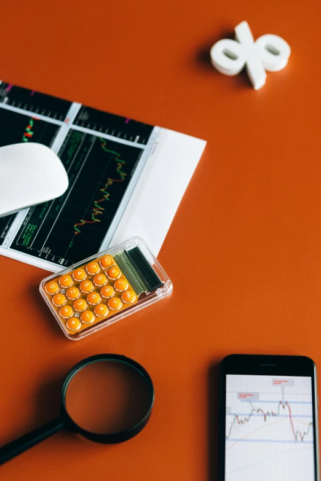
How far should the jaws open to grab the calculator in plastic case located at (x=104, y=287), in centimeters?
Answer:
Approximately 5.2 cm
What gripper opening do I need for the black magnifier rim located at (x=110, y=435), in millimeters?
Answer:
Approximately 64 mm
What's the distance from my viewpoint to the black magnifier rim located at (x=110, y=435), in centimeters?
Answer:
Approximately 52.9 cm
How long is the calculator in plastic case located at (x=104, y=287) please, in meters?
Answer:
Approximately 0.088 m
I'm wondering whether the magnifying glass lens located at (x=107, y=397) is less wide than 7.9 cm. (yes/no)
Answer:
Yes
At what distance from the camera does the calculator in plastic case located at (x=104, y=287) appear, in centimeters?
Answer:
Approximately 57.9 cm
